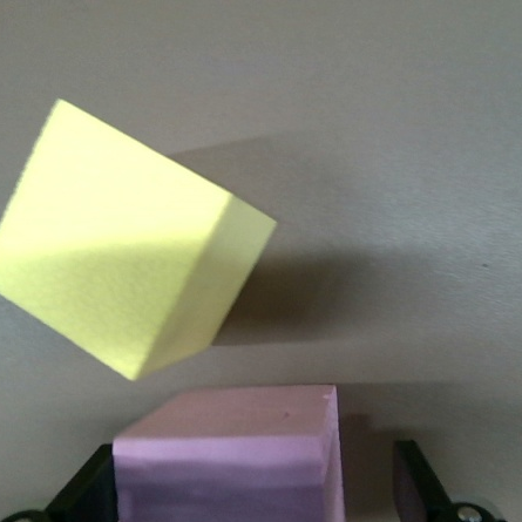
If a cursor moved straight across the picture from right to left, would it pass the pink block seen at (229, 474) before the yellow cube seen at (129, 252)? yes
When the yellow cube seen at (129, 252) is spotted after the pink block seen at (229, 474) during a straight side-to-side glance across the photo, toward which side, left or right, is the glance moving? left
